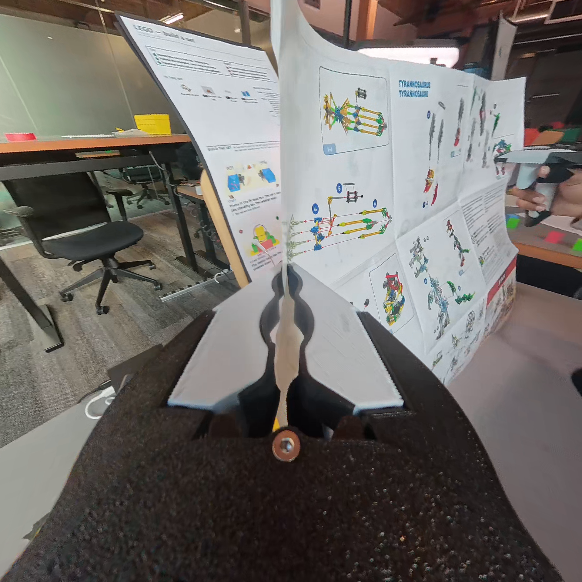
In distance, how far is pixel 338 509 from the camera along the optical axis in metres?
0.043

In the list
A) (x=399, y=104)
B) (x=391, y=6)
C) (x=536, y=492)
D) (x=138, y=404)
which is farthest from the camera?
(x=391, y=6)

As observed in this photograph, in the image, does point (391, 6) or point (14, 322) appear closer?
point (14, 322)

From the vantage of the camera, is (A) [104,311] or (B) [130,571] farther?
(A) [104,311]

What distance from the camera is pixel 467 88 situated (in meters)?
0.281

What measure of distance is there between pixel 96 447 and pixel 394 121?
0.259 m

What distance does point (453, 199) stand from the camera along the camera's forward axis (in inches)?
11.78

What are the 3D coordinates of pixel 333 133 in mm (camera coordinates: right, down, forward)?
(27, -101, 156)

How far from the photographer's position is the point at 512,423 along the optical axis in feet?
1.308

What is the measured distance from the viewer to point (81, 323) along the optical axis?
1603mm

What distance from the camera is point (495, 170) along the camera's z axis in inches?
15.37

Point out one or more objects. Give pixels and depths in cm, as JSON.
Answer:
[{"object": "grey table", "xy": [519, 393], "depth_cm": 44.0}, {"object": "wooden stand", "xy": [219, 219], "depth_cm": 37.6}, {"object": "large white instruction sheet", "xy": [409, 201], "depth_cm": 23.3}]

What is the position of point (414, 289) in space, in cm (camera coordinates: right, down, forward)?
(12.4, -0.1, 24.5)

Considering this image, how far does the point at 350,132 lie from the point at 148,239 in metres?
3.094

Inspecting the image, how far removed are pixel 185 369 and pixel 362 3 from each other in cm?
510.7

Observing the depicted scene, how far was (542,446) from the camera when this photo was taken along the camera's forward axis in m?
0.370

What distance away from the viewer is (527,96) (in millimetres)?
4576

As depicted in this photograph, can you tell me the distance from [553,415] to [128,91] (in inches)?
164.47
